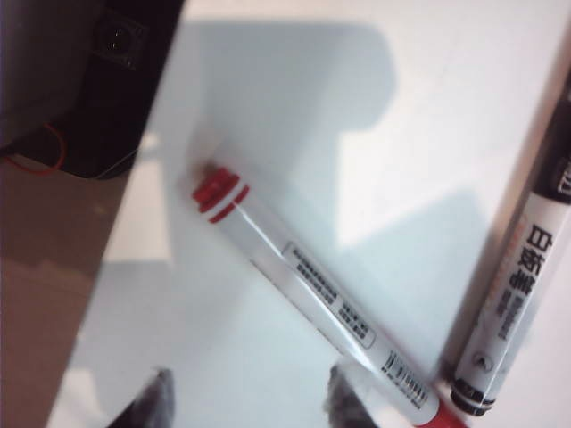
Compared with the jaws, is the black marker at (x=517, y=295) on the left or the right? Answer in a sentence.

In the photo, the black marker at (x=517, y=295) is found to the right of the gripper.

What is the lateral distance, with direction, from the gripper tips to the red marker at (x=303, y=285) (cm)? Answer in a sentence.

The TCP must translate sideways to align with the red marker at (x=303, y=285), by 1.2 cm right.

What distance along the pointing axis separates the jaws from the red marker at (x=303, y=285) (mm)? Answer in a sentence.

The fingertips would draw level with the red marker at (x=303, y=285) after a forward move of 33 mm.

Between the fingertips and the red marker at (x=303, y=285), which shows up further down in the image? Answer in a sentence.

The fingertips are further down in the image.

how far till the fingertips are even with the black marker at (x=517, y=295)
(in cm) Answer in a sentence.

In the pointing direction, the distance still to close between the jaws and the black marker at (x=517, y=295) is 3.9 cm.

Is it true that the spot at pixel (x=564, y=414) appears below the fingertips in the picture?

Yes.

